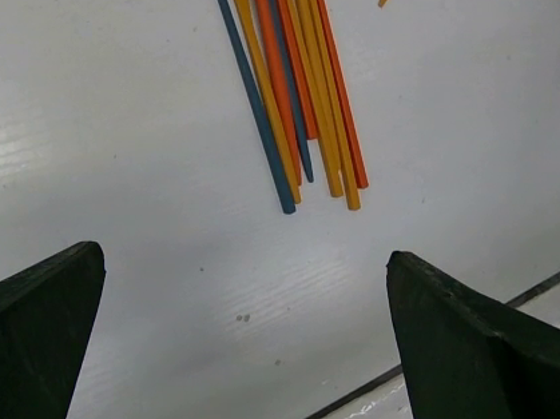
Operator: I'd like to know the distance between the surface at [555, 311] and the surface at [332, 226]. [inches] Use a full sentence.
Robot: A straight line from the surface at [555, 311] to the surface at [332, 226] would be 9.6 inches long.
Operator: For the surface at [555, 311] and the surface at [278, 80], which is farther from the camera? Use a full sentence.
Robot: Of the pair the surface at [555, 311] and the surface at [278, 80], the one farther out is the surface at [555, 311].
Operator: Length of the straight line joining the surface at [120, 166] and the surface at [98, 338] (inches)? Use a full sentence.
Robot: The surface at [120, 166] and the surface at [98, 338] sit about 3.8 inches from each other.
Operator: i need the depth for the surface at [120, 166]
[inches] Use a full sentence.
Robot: Along the camera's viewing axis, the surface at [120, 166] is 11.4 inches out.
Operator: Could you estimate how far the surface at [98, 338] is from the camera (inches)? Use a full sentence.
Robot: The image puts the surface at [98, 338] at a depth of 11.3 inches.
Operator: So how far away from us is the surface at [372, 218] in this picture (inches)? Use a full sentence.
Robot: The camera depth at the surface at [372, 218] is 14.7 inches.
